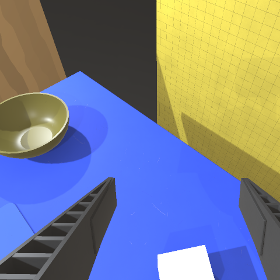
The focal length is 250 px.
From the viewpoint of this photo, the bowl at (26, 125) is 437 mm away.
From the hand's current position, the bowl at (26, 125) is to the left.
